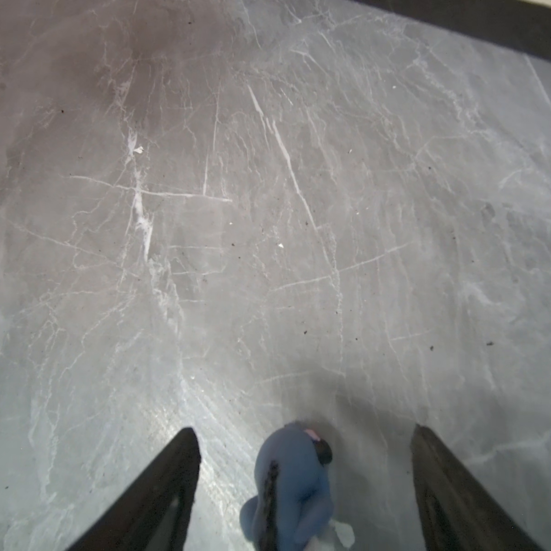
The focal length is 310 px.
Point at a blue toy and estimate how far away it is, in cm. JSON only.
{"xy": [288, 513], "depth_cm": 10.5}
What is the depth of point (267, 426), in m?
0.148
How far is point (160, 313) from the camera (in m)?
0.179
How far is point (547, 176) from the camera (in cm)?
16.1
